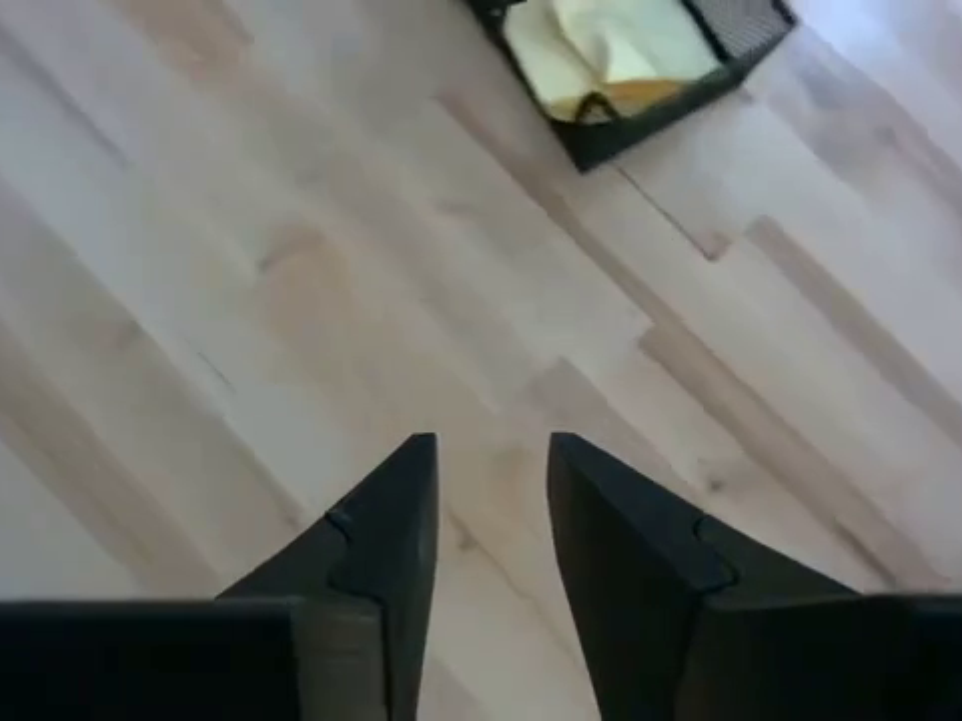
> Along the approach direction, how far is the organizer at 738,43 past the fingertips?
27.1 cm
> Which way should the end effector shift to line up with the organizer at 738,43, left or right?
right
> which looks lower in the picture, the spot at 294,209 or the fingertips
the fingertips
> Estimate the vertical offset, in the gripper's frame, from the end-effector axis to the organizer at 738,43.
9.1 cm up
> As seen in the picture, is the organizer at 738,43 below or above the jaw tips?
above
